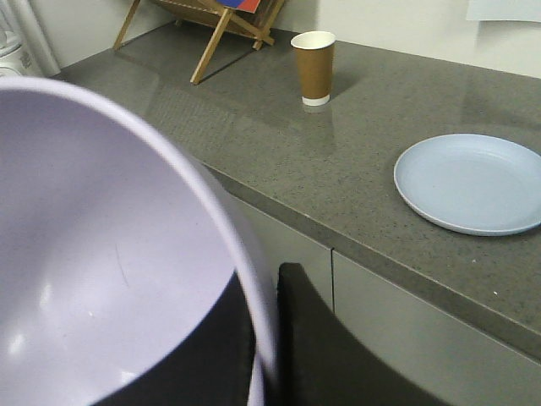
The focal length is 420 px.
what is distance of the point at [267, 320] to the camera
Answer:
3.4 inches
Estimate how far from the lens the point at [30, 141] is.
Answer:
5.3 inches
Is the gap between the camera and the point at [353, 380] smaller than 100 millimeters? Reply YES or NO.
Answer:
YES
